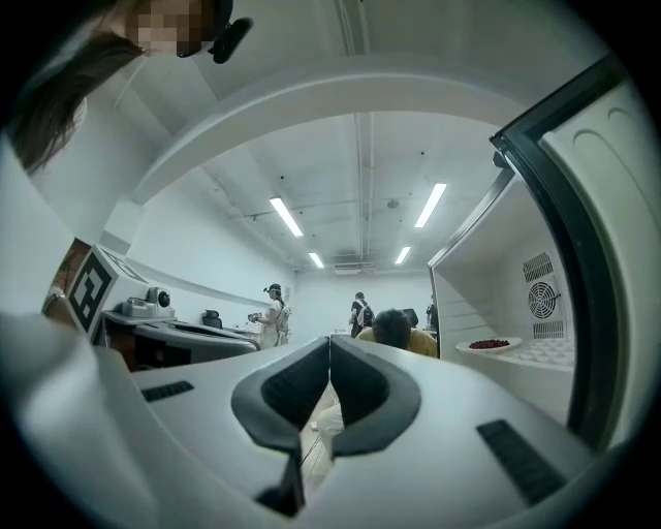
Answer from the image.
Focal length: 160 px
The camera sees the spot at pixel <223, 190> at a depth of 237 cm.
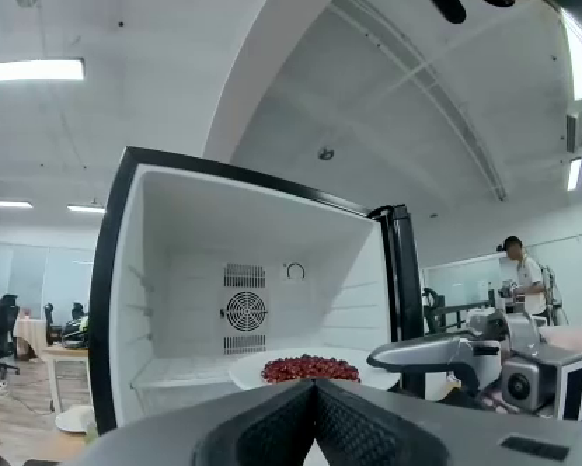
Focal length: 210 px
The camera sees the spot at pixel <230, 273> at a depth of 42 cm.
